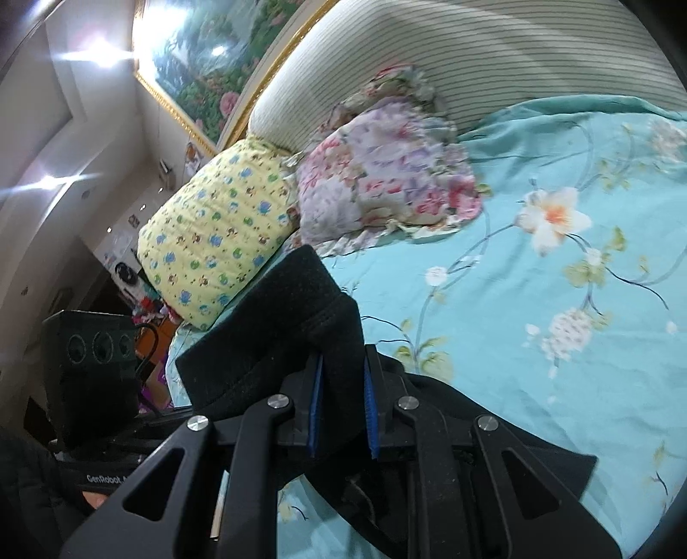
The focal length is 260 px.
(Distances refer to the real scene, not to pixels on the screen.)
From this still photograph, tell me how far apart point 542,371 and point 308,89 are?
59.0 cm

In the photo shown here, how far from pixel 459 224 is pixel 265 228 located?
18.67 inches

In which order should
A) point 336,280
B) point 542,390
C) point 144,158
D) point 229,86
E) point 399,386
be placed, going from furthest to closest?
1. point 144,158
2. point 229,86
3. point 336,280
4. point 542,390
5. point 399,386

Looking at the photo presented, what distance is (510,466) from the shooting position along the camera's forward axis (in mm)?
48

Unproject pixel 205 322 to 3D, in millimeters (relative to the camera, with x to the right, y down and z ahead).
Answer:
(-358, 103, 626)

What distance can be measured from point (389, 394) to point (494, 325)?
0.19 metres

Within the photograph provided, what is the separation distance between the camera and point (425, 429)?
6.5cm

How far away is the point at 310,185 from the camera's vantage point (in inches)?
21.49

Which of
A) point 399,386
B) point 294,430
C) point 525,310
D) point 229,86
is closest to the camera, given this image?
point 294,430

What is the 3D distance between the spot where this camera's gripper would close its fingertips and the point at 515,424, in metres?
0.15

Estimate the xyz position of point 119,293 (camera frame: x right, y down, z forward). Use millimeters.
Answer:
(-2512, 117, 2204)

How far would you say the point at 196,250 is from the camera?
610 mm

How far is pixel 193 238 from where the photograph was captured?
2.009 ft

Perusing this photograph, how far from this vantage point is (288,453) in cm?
6.7

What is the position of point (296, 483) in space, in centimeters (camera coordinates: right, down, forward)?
(-5.0, 22.5, 23.2)

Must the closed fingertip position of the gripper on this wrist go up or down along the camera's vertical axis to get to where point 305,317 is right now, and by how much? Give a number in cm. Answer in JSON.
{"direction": "up", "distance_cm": 2.2}

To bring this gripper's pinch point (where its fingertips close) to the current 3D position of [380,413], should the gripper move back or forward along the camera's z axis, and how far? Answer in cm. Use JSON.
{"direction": "back", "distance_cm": 5.4}

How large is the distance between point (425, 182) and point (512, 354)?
27.4 centimetres

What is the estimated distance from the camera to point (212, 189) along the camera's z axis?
2.083 ft

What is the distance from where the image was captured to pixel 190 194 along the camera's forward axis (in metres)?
0.65

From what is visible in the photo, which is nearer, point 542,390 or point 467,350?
point 542,390

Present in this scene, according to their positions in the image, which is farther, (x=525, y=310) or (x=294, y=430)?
(x=525, y=310)

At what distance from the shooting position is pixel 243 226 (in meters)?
0.63

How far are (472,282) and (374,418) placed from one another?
24.1 cm

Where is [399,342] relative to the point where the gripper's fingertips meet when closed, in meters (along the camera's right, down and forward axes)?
(0.065, 0.030, 0.158)

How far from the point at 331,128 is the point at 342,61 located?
151 mm
